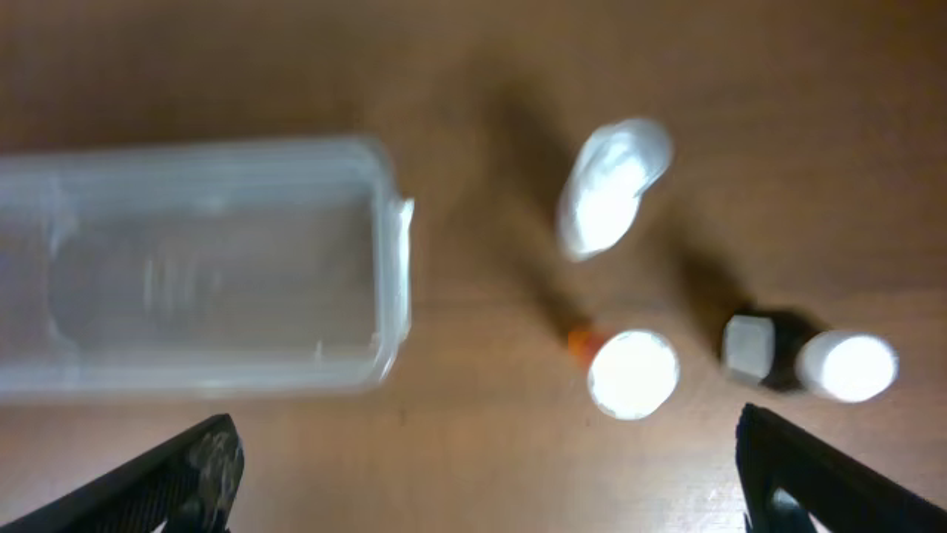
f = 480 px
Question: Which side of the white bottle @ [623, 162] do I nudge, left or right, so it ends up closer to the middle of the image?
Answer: right

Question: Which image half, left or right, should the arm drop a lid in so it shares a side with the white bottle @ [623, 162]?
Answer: right

